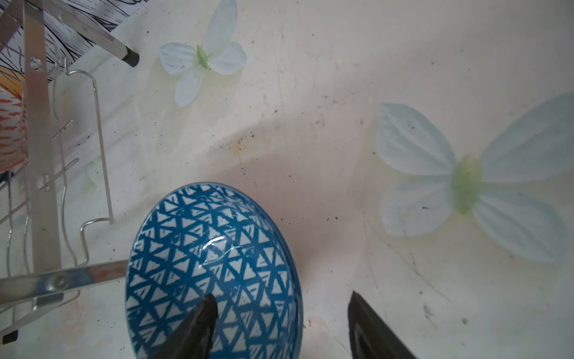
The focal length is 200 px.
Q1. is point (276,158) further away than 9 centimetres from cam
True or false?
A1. True

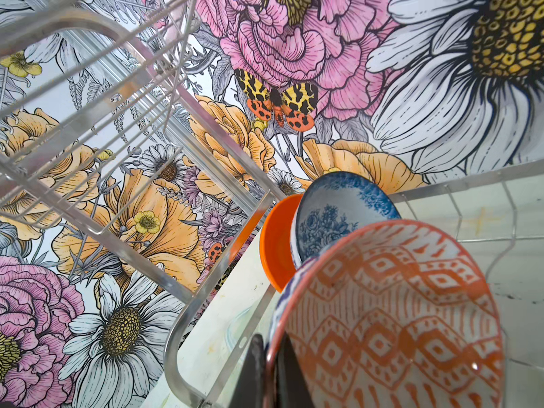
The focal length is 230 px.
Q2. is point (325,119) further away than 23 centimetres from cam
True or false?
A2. True

